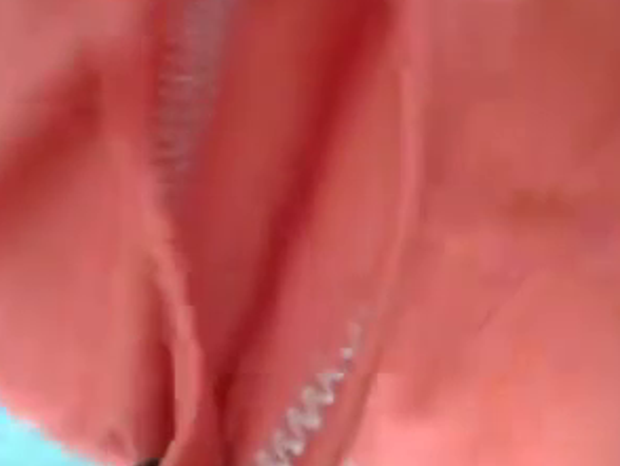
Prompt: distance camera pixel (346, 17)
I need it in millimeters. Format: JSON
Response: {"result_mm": 153}

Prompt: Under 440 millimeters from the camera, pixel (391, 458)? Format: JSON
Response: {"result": true}

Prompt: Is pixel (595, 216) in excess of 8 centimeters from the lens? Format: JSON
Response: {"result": true}

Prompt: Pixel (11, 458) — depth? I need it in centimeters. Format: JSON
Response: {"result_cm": 21.9}

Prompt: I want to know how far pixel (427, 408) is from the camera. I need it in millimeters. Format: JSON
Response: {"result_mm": 185}

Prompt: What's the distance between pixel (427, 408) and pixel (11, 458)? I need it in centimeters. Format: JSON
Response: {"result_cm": 10.1}

